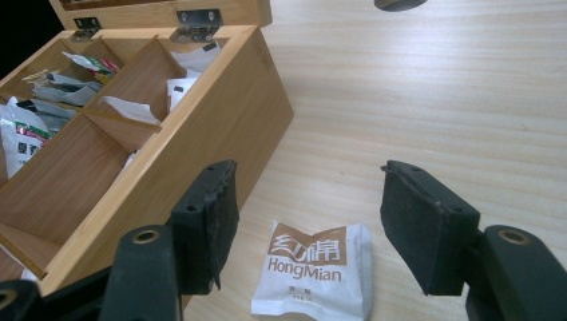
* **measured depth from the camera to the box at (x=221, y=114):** 151 mm
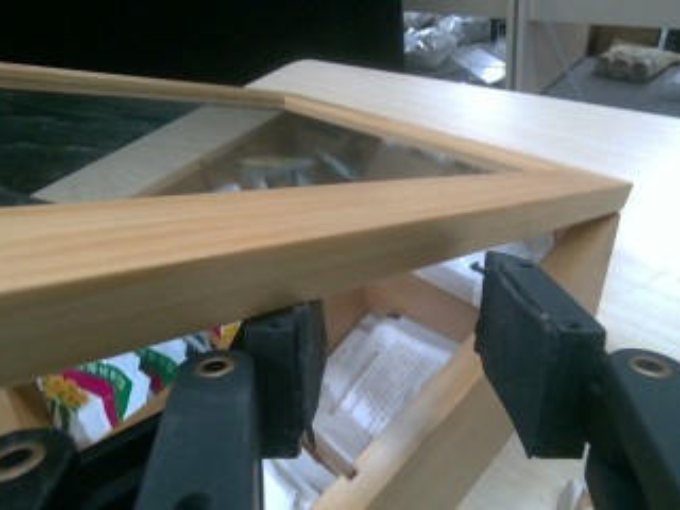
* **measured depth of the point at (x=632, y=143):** 347 mm
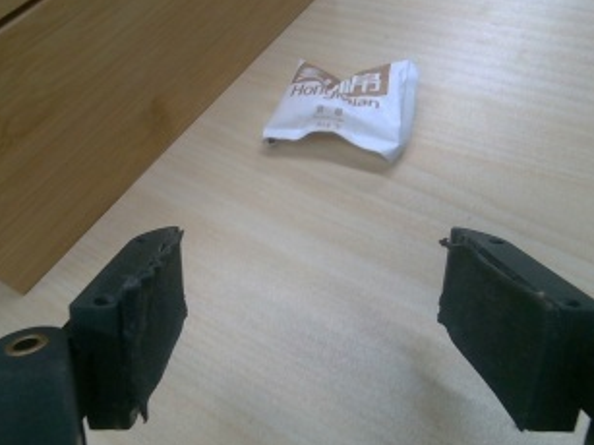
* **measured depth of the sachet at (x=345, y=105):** 165 mm
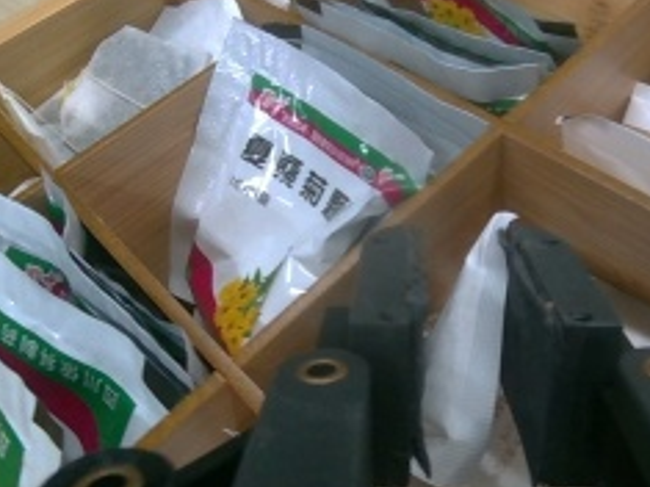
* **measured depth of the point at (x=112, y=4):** 195 mm
